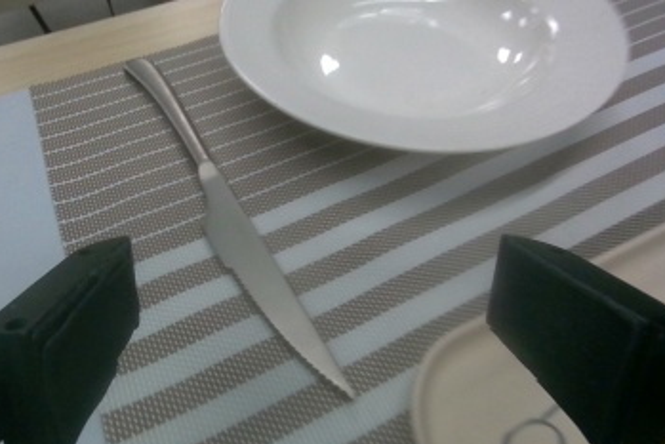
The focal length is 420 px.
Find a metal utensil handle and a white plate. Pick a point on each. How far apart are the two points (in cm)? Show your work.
Metal utensil handle: pixel (140, 67), depth ≈ 25.3 cm
White plate: pixel (414, 75), depth ≈ 23.9 cm
Difference across the image ≈ 16.4 cm
Depth difference = 25.3 - 23.9 = 1.4 cm
Straight-line distance = √(difference across the image² + depth difference²) = √(16.4² + 1.4²) = 16.5 cm
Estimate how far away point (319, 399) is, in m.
0.149
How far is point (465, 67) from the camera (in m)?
0.241
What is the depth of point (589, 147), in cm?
20.9
